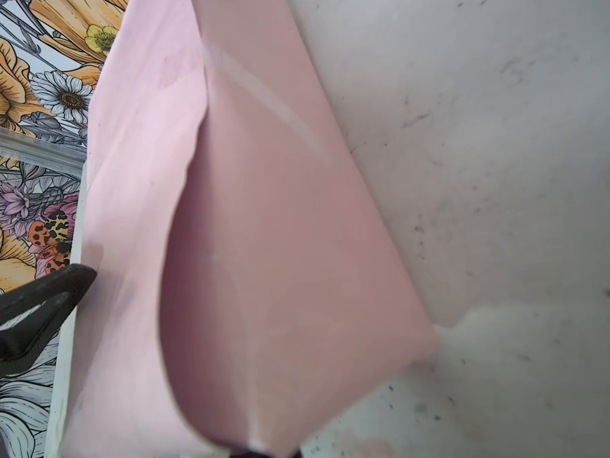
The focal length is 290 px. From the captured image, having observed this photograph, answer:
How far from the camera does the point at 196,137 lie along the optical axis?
7.6 cm

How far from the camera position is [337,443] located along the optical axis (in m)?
0.119

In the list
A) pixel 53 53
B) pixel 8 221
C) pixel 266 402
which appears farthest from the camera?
pixel 8 221

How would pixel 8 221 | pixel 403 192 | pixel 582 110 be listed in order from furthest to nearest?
pixel 8 221
pixel 403 192
pixel 582 110

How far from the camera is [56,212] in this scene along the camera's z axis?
59.9cm

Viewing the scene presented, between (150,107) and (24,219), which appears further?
(24,219)

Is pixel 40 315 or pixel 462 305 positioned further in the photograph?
pixel 40 315

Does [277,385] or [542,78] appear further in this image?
[542,78]

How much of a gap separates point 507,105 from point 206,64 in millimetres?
95

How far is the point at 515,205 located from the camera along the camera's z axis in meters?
0.098

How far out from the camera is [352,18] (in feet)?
0.500

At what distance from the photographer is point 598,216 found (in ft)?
0.286

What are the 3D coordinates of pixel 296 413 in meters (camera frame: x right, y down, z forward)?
(-0.002, 0.040, 0.067)

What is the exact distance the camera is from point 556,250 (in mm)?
90

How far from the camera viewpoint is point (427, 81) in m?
0.122

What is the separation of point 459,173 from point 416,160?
1.6 centimetres

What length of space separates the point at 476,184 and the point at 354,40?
0.296ft

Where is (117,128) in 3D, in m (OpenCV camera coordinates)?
(-0.094, -0.047, 0.135)

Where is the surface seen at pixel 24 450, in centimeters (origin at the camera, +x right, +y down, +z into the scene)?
(-52.7, 39.0, 46.4)

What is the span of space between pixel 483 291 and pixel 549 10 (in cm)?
8.3

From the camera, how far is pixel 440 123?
11.6 centimetres

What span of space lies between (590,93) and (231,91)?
0.099 meters

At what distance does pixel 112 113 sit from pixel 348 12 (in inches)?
5.22
